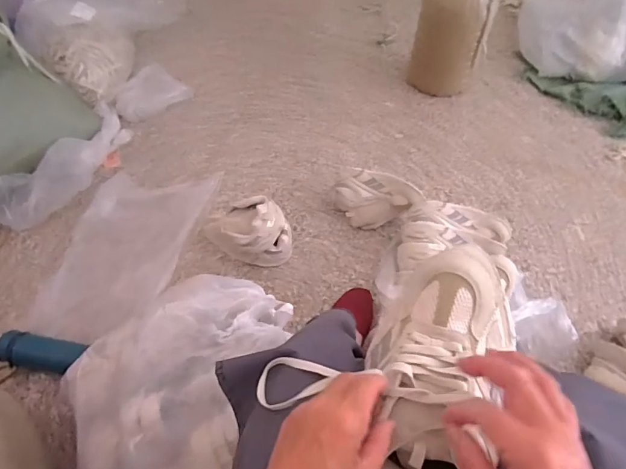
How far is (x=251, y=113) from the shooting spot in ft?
4.097

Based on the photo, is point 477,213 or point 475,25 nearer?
point 477,213

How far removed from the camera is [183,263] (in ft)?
3.161

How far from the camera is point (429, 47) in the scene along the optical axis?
46.75 inches

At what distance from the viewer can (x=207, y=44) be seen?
1.439m

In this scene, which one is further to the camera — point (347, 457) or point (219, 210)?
point (219, 210)

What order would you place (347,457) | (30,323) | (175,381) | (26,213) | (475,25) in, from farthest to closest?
(475,25), (26,213), (30,323), (175,381), (347,457)

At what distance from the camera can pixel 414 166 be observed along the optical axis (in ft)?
3.692

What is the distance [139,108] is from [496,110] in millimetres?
1017

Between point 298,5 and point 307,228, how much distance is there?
41.75 inches

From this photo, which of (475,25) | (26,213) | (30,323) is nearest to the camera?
(30,323)

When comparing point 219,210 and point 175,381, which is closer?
point 175,381

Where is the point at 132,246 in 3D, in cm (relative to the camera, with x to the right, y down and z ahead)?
(-40.8, 2.7, 95.3)

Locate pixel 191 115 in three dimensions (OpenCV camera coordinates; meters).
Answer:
(-0.353, -0.346, 1.223)

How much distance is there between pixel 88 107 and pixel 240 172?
1.408 ft

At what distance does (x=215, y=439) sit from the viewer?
23.98 inches

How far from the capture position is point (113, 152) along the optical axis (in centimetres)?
112.8

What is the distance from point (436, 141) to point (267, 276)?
616 mm

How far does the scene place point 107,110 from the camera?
1138mm

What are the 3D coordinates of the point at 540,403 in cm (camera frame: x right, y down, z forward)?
(14.9, 11.1, 27.7)

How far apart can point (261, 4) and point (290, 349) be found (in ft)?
5.029

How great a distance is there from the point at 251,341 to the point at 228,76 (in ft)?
3.189

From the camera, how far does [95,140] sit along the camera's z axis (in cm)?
109.2
